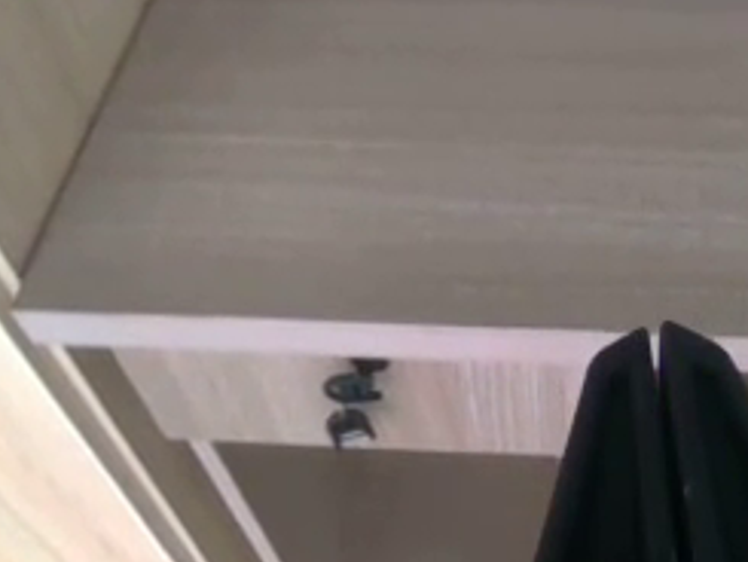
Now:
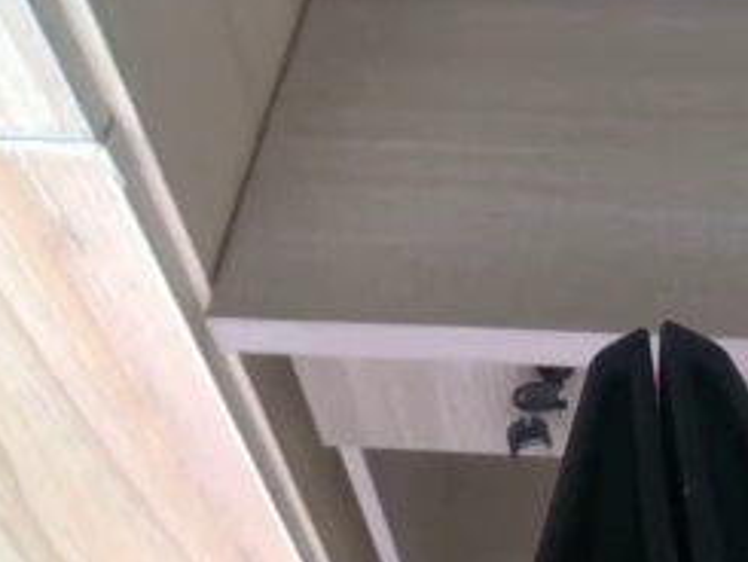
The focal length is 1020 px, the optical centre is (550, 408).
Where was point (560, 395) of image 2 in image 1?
[375, 387]
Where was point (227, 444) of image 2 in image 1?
[64, 437]
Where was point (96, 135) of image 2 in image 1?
out of view
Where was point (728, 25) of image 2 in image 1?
[567, 20]
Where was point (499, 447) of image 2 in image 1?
[324, 439]
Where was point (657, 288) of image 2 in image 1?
[460, 279]
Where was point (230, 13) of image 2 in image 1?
[41, 8]
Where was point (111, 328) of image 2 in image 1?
out of view
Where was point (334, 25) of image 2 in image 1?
[175, 22]
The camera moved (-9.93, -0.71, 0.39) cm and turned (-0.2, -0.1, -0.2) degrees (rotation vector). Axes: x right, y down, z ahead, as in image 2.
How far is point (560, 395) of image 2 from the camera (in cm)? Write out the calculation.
Match in image 1: (375, 387)
Lens distortion: small
Without the rotation = (375, 387) rotated by (0.2, 0.1, 0.2) degrees = (377, 383)
Parallax in x = 377 - 560 = -183 px
Pixels from centre = 377 - 550 = -173 px
Depth = (focal length * move right - pixels from centre * move ahead) / parallax = (1020 * (-9.93) - (-173) * 0.39) / (-183) = (-10128.6 - (-67.47)) / (-183) = -10061.13 / (-183) = 55.0 cm
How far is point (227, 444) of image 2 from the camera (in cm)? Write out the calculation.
Match in image 1: (64, 437)
Lens distortion: small
Without the rotation = (64, 437) rotated by (0.2, 0.1, 0.2) degrees = (66, 432)
Parallax in x = 66 - 227 = -161 px
Pixels from centre = 66 - 550 = -484 px
Depth = (focal length * move right - pixels from centre * move ahead) / parallax = (1020 * (-9.93) - (-484) * 0.39) / (-161) = (-10128.6 - (-188.76)) / (-161) = -9939.84 / (-161) = 61.7 cm
